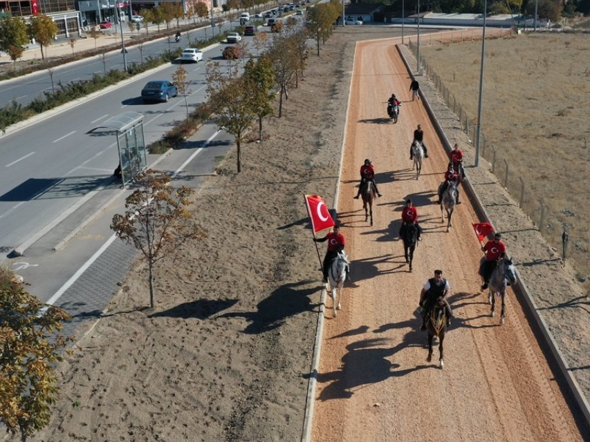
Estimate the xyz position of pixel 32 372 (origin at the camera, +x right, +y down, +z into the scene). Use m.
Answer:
(-3.83, 2.23, 10.71)

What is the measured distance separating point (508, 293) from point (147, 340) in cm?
908

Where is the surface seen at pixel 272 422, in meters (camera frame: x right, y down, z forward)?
(-0.42, 3.75, 13.21)

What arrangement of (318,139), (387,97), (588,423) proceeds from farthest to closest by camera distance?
(387,97) > (318,139) > (588,423)

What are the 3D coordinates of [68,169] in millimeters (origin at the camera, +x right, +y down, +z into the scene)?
(-9977, -2278, 32070)

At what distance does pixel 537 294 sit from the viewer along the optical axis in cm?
1786

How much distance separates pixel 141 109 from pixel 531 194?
2723 centimetres

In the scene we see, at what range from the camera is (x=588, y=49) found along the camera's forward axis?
77079mm

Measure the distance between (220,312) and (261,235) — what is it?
555 cm

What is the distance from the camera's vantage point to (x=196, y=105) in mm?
46673

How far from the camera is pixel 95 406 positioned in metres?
14.0

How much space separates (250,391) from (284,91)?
115 feet

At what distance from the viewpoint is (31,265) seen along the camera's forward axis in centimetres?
2143

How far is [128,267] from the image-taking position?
20830mm

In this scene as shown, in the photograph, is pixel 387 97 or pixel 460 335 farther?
pixel 387 97

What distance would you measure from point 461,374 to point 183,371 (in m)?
5.82

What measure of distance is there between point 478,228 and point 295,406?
23.6 ft

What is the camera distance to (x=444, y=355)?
49.9ft

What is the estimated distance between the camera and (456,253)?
67.3 ft

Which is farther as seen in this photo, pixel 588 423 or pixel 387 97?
pixel 387 97

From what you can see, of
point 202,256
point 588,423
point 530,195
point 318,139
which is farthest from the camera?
point 318,139

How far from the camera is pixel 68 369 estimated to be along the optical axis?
50.3ft
